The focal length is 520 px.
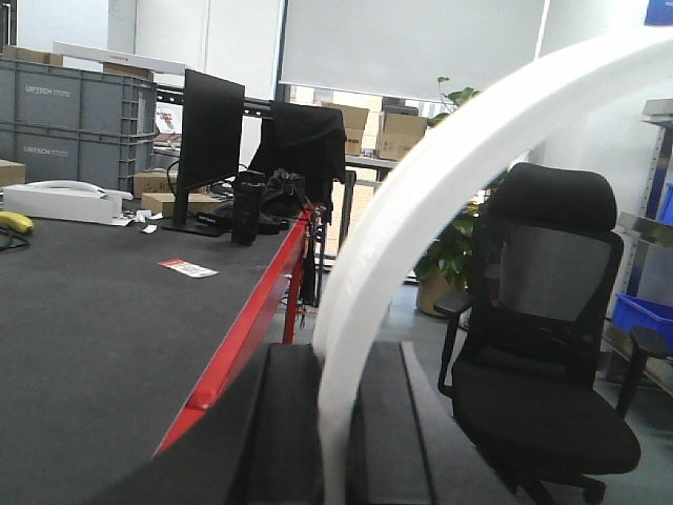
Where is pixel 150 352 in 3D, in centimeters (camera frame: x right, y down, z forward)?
(-25.5, 18.2, 76.9)

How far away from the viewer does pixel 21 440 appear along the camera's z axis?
0.565 m

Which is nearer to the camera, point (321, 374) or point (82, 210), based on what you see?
point (321, 374)

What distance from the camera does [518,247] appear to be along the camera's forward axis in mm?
2312

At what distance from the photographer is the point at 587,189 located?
2.199 meters

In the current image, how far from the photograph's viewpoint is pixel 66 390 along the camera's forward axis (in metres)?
0.641

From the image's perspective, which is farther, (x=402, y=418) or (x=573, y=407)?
(x=573, y=407)

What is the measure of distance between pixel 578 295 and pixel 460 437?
96.10 inches

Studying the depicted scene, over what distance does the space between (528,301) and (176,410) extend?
1.955m

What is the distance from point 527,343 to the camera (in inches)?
87.35

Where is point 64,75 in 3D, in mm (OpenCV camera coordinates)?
(-853, -508, 1723)

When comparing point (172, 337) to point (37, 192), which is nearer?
point (172, 337)

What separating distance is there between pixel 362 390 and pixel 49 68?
78.28 inches

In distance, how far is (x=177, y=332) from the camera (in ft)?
2.785

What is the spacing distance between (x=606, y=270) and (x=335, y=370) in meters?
2.465

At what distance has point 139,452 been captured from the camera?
0.573m

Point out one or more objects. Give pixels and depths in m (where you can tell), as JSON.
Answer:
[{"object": "white curved pipe-like strip", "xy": [421, 211], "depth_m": 0.083}, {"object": "monitor", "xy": [210, 132]}]

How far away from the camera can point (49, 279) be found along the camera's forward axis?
100.3 cm
